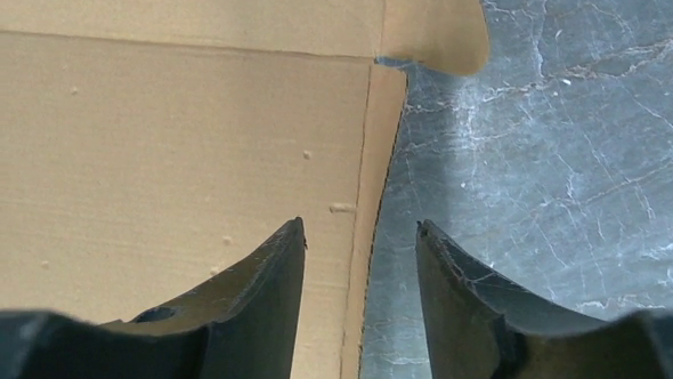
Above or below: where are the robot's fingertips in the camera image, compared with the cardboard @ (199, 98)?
below

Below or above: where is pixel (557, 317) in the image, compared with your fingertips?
below

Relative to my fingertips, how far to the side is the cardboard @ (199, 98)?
left 8.0 centimeters

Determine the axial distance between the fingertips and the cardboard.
8.9 centimeters

